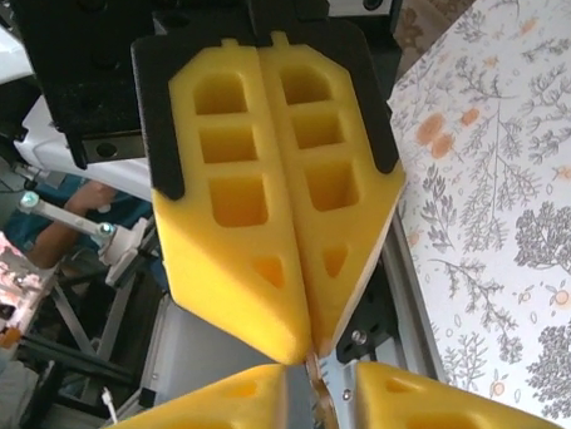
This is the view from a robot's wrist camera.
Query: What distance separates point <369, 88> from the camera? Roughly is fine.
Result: 4 inches.
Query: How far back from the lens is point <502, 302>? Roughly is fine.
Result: 13 inches.
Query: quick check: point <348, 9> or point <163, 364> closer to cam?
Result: Point <348, 9>.
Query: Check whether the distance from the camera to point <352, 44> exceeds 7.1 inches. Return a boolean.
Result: False
